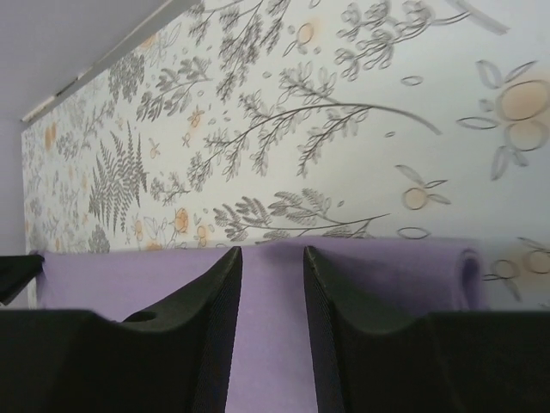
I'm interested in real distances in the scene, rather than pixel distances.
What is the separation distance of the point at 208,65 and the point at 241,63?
0.109 feet

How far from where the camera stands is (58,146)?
47.2 cm

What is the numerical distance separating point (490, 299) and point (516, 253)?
0.017 metres

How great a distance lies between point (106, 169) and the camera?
340 millimetres

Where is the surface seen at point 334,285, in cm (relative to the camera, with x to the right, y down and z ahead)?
(1.7, 2.2, 9.8)

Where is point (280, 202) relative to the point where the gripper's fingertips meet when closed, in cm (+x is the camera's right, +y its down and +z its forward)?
(0.4, -2.3, 1.8)

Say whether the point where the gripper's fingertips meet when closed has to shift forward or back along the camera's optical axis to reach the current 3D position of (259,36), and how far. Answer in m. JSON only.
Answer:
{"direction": "forward", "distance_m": 0.025}

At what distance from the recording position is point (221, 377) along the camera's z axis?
0.095 metres

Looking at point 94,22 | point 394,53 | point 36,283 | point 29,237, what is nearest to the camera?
point 394,53

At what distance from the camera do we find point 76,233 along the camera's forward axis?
422 mm

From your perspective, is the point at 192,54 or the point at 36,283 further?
the point at 36,283

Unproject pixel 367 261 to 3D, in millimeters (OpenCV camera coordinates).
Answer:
(36, 20, 131)

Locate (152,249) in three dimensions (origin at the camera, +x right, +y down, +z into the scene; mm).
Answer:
(-99, 32, 270)

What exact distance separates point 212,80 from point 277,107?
61 millimetres

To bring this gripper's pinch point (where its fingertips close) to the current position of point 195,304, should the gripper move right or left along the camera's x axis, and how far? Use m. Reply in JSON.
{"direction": "left", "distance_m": 0.019}

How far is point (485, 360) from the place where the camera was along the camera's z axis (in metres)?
0.031

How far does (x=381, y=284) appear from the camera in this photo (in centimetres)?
12.7

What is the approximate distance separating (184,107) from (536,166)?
0.199 m

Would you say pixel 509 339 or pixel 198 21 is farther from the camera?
pixel 198 21

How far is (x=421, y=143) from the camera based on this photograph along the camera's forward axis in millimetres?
118

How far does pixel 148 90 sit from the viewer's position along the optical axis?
0.266 m

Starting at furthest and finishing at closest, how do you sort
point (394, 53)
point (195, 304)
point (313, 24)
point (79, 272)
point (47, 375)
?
point (79, 272)
point (313, 24)
point (394, 53)
point (195, 304)
point (47, 375)

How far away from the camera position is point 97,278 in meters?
0.357

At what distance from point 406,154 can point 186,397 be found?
0.103 m

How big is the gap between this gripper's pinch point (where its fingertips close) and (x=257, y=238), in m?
0.032

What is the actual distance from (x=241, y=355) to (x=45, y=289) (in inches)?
18.38

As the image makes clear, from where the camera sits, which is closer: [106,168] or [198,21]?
[198,21]
